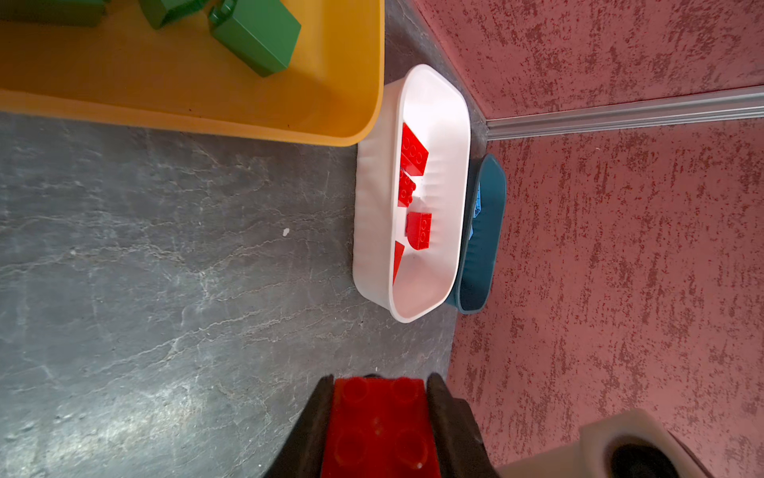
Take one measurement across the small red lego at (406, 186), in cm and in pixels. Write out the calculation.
Actual size: about 3.4 cm
Opposite edges: (406, 206), (407, 176)
Size in the image = sqrt((407 - 406)^2 + (206 - 176)^2) = 30 px
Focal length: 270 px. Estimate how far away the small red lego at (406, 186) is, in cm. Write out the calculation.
Depth = focal length * actual size / size in the image = 270 * 3.4 / 30 = 30.6 cm
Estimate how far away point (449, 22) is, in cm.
38.5
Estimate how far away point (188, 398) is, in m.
0.192
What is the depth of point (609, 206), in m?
0.511
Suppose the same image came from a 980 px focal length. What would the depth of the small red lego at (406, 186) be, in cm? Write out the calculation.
Depth = focal length * actual size / size in the image = 980 * 3.4 / 30 = 111.1 cm
